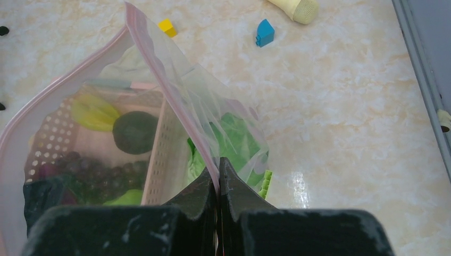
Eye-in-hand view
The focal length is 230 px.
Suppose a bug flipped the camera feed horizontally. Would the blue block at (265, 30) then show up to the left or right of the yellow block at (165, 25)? Left.
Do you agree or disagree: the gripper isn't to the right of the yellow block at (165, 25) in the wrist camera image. Disagree.
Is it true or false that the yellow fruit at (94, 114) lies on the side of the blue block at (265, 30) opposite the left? False.
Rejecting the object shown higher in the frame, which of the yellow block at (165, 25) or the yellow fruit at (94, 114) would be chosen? The yellow fruit.
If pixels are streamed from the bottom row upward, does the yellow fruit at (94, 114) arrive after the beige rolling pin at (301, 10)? No.
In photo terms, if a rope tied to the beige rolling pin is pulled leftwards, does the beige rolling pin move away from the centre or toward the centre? Toward the centre.
